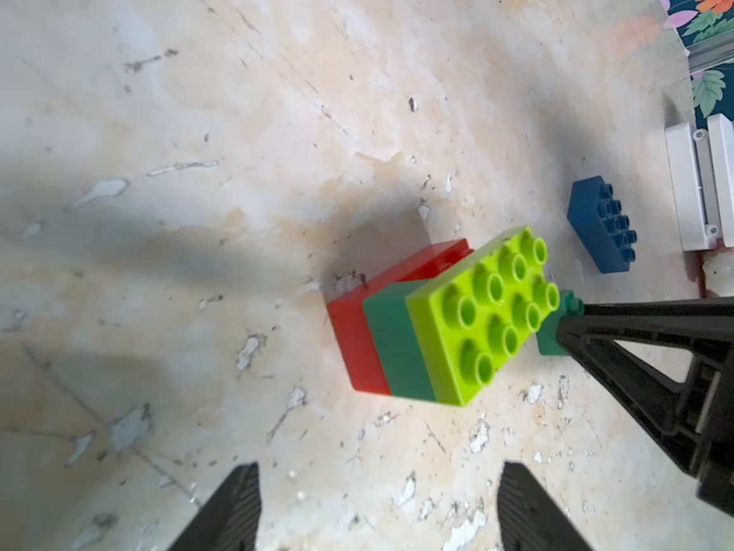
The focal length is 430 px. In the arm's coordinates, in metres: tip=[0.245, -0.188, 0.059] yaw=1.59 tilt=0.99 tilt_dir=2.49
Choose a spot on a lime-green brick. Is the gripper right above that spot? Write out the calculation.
Lime-green brick: at (483, 314)
Spot straight below the gripper: (275, 451)
Gap right in the picture ≈ 0.039 m
Gap up in the picture ≈ 0.037 m
Picture right, in the arm's axes = (cos(yaw), sin(yaw)) = (cos(1.59), sin(1.59)) = (-0.019, 1.000)
Picture up, in the arm's axes = (-sin(yaw), cos(yaw)) = (-1.000, -0.019)
Move = gap right * picture right + gap up * picture up = 0.039 * (-0.019, 1.000) + 0.037 * (-1.000, -0.019) = (-0.038, 0.038) m
New position = tip + move = (0.245, -0.188) + (-0.038, 0.038) = (0.207, -0.150) m
Distance to move = sqrt((-0.038)^2 + 0.038^2) = 0.054 m
Lined up (within 0.02 m)? 0.054 >= 0.02, so no
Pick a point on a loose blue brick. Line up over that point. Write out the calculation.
Loose blue brick: at (603, 221)
Spot straight below the gripper: (275, 451)
Gap right in the picture ≈ 0.223 m
Gap up in the picture ≈ 0.108 m
Picture right, in the arm's axes = (cos(yaw), sin(yaw)) = (cos(1.59), sin(1.59)) = (-0.019, 1.000)
Picture up, in the arm's axes = (-sin(yaw), cos(yaw)) = (-1.000, -0.019)
Move = gap right * picture right + gap up * picture up = 0.223 * (-0.019, 1.000) + 0.108 * (-1.000, -0.019) = (-0.112, 0.221) m
New position = tip + move = (0.245, -0.188) + (-0.112, 0.221) = (0.133, 0.033) m
Distance to move = sqrt((-0.112)^2 + 0.221^2) = 0.248 m
Lined up before the move (within 0.02 m)? 0.248 >= 0.02, so no
